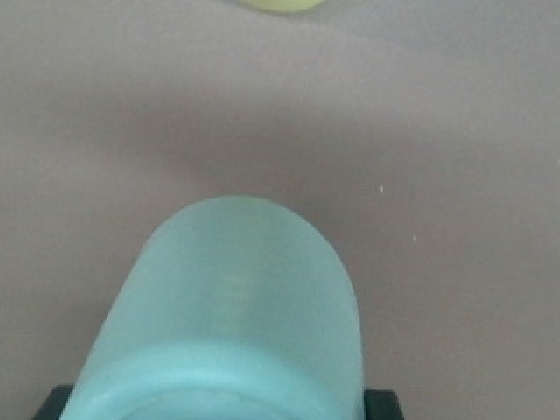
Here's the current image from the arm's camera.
How far into the scene is the cup located at x=224, y=382, counting from the camera? Answer in centimeters. Leave out the unit.
11.1
Please determine how far apart pixel x=32, y=403 and the cup located at x=224, y=382 are. Answer in centimeters. Leave out the unit.
31.1
Depth of pixel x=58, y=86 from the viewer? Answer in centimeters. Leave out the unit.
33.4
Give the depth of pixel x=322, y=347 relative to the camera. Answer in centimeters. Leave out the unit.
12.9
Determine the distance from pixel x=543, y=14 to pixel x=58, y=86. Answer in centimeters. Leave out the unit.
24.1
Is it more than 70 cm from the camera to pixel x=380, y=72?
no
Guess how far pixel x=543, y=14 is from the lens. Answer in centimeters. Leave out the unit.
32.3
